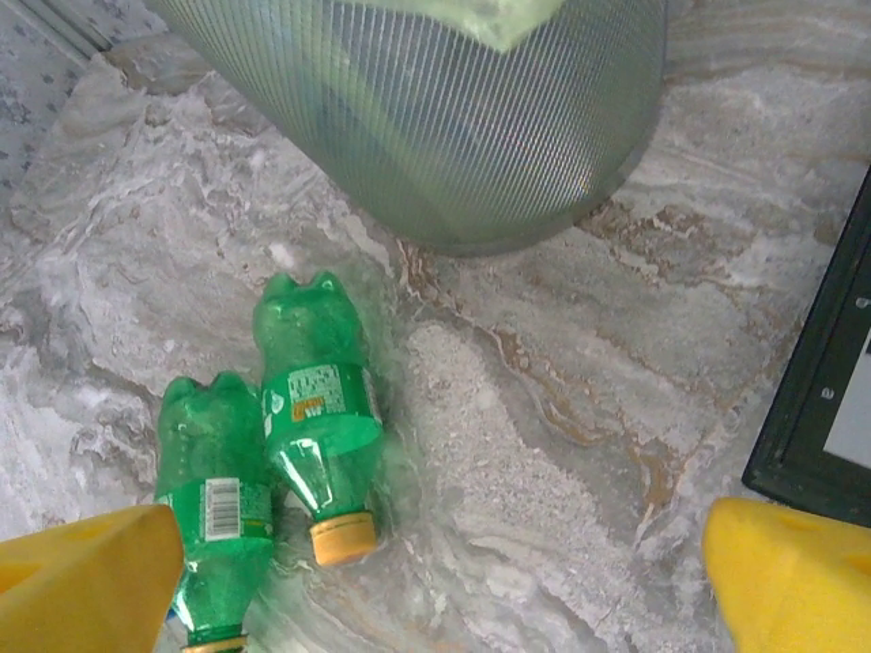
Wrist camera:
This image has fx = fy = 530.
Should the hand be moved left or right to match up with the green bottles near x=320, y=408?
Left.
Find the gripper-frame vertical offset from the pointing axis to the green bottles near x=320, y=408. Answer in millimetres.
Down by 77 mm.
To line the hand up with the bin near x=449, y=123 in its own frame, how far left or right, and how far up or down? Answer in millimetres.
Right by 5 mm / up by 54 mm.
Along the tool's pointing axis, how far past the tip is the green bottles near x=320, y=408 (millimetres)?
152 mm.
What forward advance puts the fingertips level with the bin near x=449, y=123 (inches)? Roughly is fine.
7 in.
